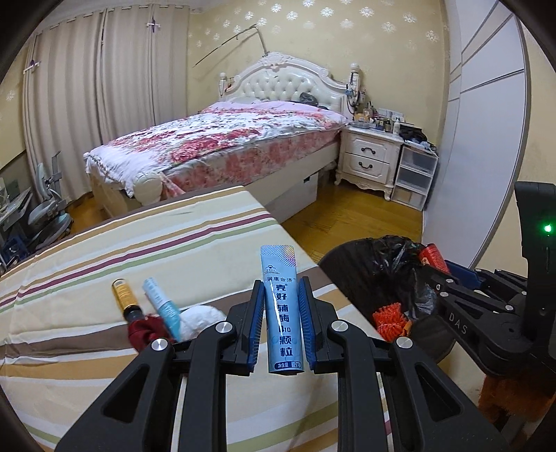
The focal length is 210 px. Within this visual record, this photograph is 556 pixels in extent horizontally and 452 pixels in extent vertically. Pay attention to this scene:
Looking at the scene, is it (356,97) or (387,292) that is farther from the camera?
(356,97)

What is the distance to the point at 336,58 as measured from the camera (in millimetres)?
1568

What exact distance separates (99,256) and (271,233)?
0.916 feet

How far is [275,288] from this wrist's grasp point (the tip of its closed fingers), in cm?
1.3

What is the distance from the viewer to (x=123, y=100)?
1.734 metres

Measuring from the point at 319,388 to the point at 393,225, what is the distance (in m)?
1.516

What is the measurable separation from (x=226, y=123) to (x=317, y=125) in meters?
0.603

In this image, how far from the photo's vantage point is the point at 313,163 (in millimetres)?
1422

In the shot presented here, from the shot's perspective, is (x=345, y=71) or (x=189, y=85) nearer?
(x=345, y=71)

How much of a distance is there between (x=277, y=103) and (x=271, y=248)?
2084mm

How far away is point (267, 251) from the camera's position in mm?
142

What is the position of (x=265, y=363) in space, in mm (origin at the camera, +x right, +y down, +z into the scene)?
(-13, 106, 151)

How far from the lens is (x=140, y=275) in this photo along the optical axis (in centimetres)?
22.2

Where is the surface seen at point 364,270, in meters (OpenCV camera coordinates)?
(0.157, 0.069, 0.373)

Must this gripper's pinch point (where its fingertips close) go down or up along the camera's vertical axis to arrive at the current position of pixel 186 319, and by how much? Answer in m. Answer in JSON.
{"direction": "down", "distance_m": 0.032}

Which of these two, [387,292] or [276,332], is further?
[387,292]

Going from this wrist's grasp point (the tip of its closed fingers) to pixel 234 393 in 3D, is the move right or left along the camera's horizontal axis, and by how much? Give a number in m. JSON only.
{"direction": "left", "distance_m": 0.036}

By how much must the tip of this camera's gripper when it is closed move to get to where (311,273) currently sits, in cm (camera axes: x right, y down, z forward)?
(3.4, 0.9, 10.0)

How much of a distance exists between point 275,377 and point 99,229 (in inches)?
15.72

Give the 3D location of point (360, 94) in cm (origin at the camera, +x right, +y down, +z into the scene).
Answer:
(77.1, -133.7, 163.1)

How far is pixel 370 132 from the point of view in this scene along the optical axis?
58.65 inches

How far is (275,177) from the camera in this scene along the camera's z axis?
1.108 meters

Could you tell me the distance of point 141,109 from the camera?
2.019 m

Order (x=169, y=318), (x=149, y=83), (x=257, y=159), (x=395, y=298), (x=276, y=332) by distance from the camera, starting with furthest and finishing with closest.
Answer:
(x=149, y=83) → (x=257, y=159) → (x=395, y=298) → (x=169, y=318) → (x=276, y=332)

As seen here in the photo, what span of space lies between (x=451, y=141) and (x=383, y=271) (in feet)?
4.013

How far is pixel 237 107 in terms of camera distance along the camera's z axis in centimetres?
197.7

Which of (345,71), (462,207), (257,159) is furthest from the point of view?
(345,71)
